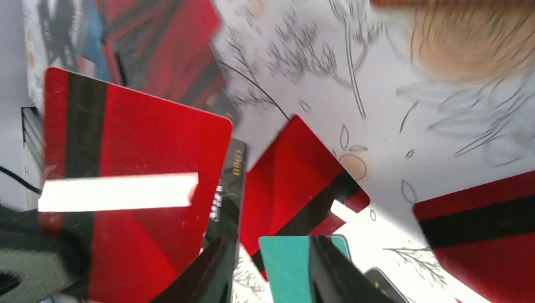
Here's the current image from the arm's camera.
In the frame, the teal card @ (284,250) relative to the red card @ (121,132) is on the right.
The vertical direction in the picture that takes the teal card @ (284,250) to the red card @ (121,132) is up.
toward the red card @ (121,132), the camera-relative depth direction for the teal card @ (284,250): closer
